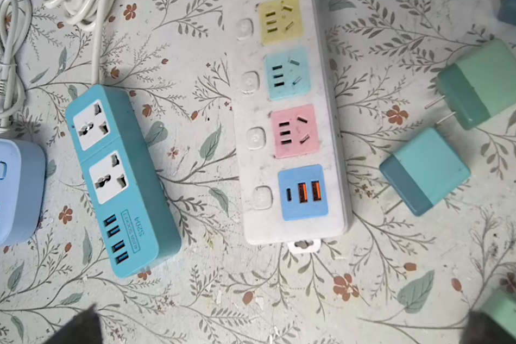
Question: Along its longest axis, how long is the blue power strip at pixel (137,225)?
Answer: Roughly 159 mm.

